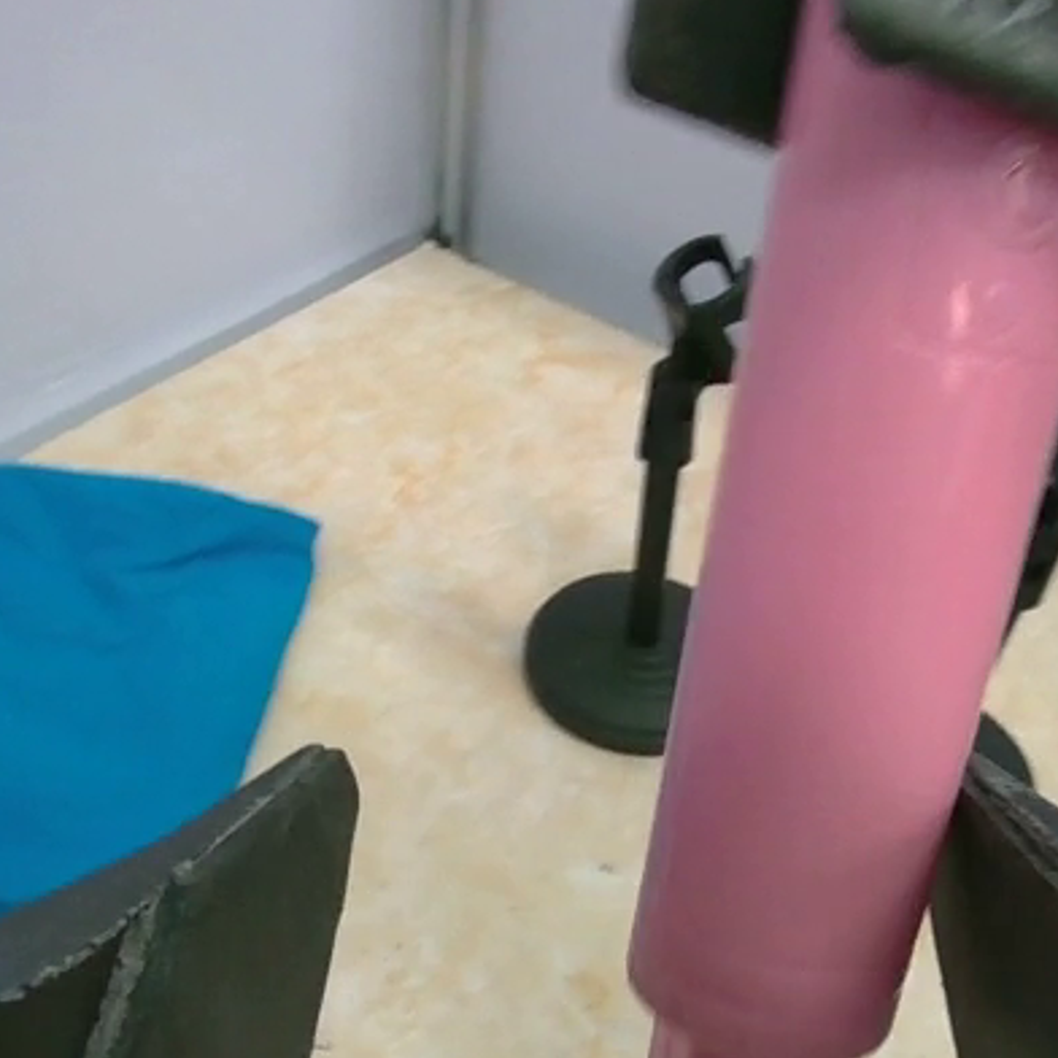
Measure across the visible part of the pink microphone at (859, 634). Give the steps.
Actual size ≈ 3.0 cm
Edges: (695, 604), (995, 660)
Size in the image = √((995 − 695)² + (660 − 604)²) = 305 px
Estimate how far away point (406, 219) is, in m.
0.89
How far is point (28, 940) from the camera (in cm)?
8.6
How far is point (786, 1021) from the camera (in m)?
0.12
